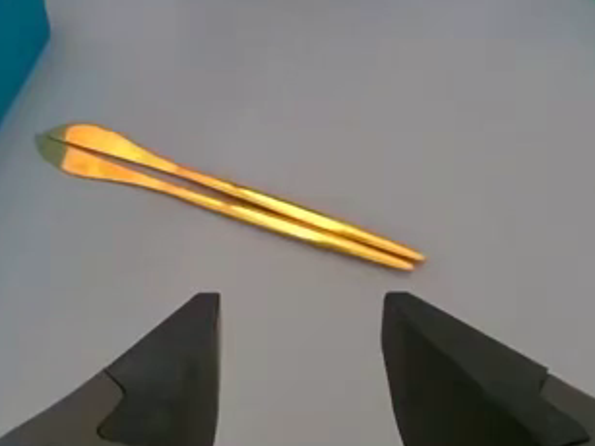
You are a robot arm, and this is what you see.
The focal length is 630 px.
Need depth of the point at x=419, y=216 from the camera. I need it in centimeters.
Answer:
Estimated at 33.9 centimeters.
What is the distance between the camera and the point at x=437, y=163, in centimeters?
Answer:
About 35.3 centimeters from the camera.
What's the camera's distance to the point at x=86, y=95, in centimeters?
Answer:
36.1 centimeters.
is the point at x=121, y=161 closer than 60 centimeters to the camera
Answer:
Yes.
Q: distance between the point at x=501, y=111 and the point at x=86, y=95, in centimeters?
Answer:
Straight line: 24.2 centimeters.
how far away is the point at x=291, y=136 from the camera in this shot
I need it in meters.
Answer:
I'd estimate 0.356 meters.
